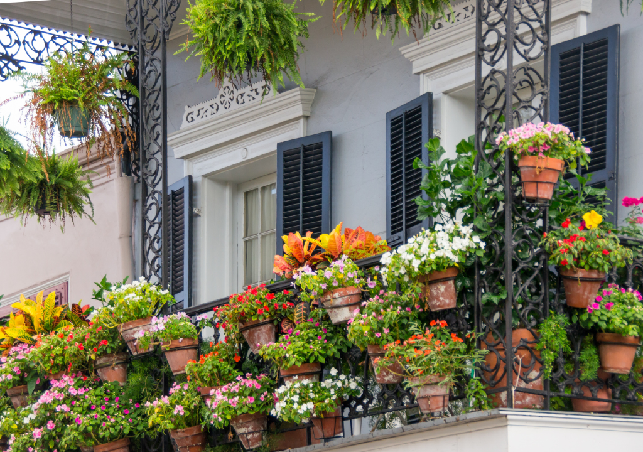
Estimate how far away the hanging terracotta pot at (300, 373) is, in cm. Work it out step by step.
Edge pixels: (279, 372), (321, 371)
Actual span ≈ 25.0 cm
Apparent span = √((321 − 279)² + (372 − 371)²) = 42 px
Focal length ≈ 1850 px
Distance from the camera = focal length × actual span / apparent span = 1850 × 25.0 / 42 = 1101.2 cm
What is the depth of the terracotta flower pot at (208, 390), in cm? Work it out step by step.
Edge pixels: (204, 402), (222, 385)
Actual span ≈ 15.8 cm
Apparent span = √((222 − 204)² + (402 − 385)²) = 25 px
Distance from the camera = focal length × actual span / apparent span = 1850 × 15.8 / 25 = 1169.2 cm
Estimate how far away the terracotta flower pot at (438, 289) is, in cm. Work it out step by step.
Edge pixels: (435, 270), (435, 311)
Actual span ≈ 21.8 cm
Apparent span = 311 − 270 = 41 px
Distance from the camera = focal length × actual span / apparent span = 1850 × 21.8 / 41 = 983.7 cm
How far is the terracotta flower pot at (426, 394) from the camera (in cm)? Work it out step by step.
Edge pixels: (412, 389), (449, 389)
Actual span ≈ 19.2 cm
Apparent span = 449 − 412 = 37 px
Distance from the camera = focal length × actual span / apparent span = 1850 × 19.2 / 37 = 960.0 cm
